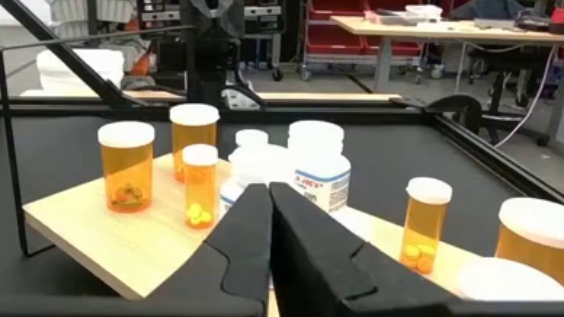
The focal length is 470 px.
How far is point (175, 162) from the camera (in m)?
0.456
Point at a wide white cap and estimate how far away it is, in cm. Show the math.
Pixel: (494, 278)
Endpoints: (458, 279), (553, 279)
Size in the image = 553 - 458 = 95 px
Physical size ≈ 4.0 cm
Depth = focal length · physical size / size in the image = 470 · 4.0 / 95 = 19.8 cm
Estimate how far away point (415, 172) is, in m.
0.586
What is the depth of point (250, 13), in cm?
59.6
